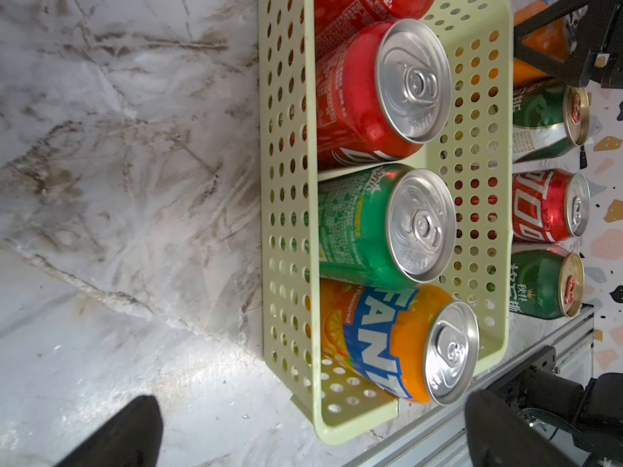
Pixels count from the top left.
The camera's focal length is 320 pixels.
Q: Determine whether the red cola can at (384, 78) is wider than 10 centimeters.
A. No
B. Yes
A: A. No
